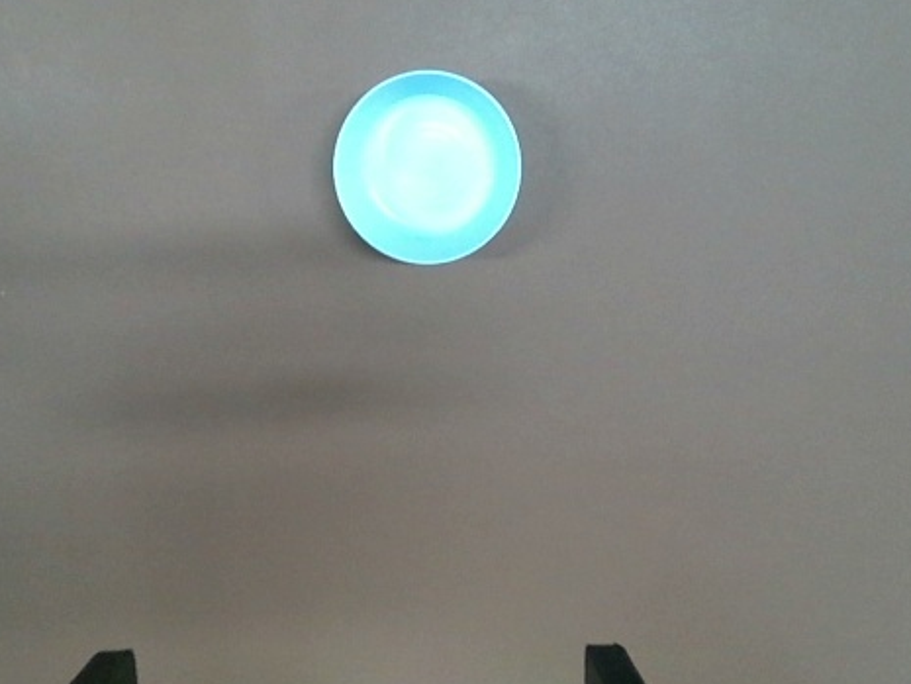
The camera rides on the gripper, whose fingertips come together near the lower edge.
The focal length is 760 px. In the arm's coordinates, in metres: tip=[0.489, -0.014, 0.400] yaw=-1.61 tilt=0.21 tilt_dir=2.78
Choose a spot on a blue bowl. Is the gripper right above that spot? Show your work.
Blue bowl: pixel (428, 153)
Spot straight below the gripper: (430, 290)
Offset right in the picture ≈ -0.001 m
Offset up in the picture ≈ 0.095 m
Picture right, in the arm's axes = (cos(yaw), sin(yaw)) = (cos(-1.61), sin(-1.61)) = (-0.039, -0.999)
Picture up, in the arm's axes = (-sin(yaw), cos(yaw)) = (0.999, -0.039)
Move = offset right × picture right + offset up × picture up = -0.001 × (-0.039, -0.999) + 0.095 × (0.999, -0.039) = (0.095, -0.003) m
Goal = tip + move = (0.489, -0.014) + (0.095, -0.003) = (0.584, -0.017) m
Distance to move = √(0.095² + (-0.003)²) = 0.095 m
Lined up (within 0.02 m)? 0.095 ≥ 0.02, so no
